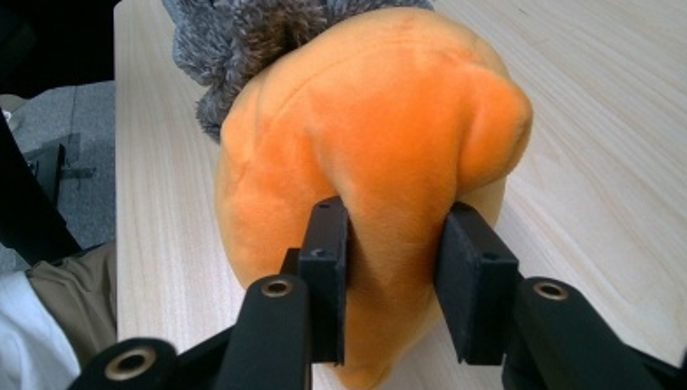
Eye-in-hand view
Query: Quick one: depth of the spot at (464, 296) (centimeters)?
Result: 7.6 cm
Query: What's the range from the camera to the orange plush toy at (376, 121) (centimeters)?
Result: 8.4 cm
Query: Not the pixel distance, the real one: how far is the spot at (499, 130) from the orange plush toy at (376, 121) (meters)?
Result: 0.028 m
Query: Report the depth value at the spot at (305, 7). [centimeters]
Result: 11.6 cm
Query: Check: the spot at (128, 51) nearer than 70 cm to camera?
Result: yep
